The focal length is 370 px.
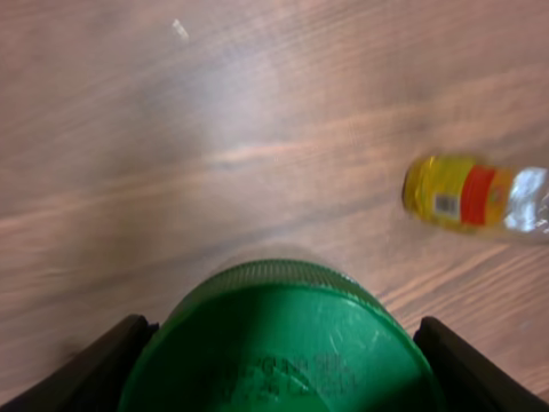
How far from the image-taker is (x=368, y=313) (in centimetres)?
7.0

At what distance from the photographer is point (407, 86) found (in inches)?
12.92

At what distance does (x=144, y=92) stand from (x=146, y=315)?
18.1 cm

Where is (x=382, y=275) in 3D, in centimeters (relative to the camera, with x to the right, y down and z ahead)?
(10.2, 6.5, 34.9)

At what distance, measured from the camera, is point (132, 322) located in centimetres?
8.5

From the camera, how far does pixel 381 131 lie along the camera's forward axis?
12.95 inches

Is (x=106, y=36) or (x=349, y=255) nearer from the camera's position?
(x=106, y=36)

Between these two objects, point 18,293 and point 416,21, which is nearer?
point 18,293

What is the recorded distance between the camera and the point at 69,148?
0.28 metres

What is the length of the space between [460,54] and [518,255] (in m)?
0.21

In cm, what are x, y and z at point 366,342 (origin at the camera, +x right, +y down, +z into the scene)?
(1.7, 2.6, 7.0)

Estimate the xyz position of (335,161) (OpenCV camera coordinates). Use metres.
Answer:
(0.053, -0.038, 0.325)

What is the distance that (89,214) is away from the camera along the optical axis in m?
0.29

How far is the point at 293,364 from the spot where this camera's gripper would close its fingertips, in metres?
0.03

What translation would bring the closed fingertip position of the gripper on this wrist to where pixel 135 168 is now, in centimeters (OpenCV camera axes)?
(-10.9, -6.3, 19.8)

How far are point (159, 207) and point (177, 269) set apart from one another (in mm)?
54

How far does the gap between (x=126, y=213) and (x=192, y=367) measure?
0.826 feet

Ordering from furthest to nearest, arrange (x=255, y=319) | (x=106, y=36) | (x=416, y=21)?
(x=416, y=21)
(x=106, y=36)
(x=255, y=319)

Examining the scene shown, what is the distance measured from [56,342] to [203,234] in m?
0.15

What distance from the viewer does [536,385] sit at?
0.41 metres

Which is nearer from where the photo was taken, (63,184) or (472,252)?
(63,184)

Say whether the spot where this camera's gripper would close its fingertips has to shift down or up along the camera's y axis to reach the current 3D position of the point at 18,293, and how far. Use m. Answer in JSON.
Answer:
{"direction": "down", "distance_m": 0.034}

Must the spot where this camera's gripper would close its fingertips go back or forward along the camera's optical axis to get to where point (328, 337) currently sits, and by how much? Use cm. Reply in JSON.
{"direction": "back", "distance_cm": 2.6}

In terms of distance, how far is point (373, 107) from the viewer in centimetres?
32.4

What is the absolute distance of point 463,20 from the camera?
0.33 metres

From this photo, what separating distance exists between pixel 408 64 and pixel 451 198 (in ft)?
0.42

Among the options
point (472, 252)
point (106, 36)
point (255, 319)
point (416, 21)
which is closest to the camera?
point (255, 319)
